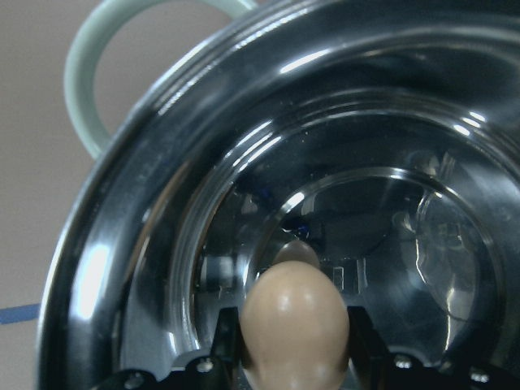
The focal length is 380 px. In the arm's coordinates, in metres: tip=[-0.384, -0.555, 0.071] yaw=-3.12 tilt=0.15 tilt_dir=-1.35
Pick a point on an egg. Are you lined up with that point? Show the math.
Egg: pixel (293, 314)
Going straight down, the gripper lands at: (291, 331)
Gap right in the picture ≈ 0.000 m
Gap up in the picture ≈ 0.014 m
Picture right, in the arm's axes = (cos(yaw), sin(yaw)) = (cos(-3.12), sin(-3.12)) = (-1.000, -0.022)
Picture up, in the arm's axes = (-sin(yaw), cos(yaw)) = (0.022, -1.000)
Move = gap right × picture right + gap up × picture up = 0.000 × (-1.000, -0.022) + 0.014 × (0.022, -1.000) = (0.000, -0.014) m
Goal = tip + move = (-0.384, -0.555) + (0.000, -0.014) = (-0.384, -0.569) m
Distance to move = √(0.000² + (-0.014)²) = 0.014 m
Lined up (within 0.02 m)? 0.014 < 0.02, so yes
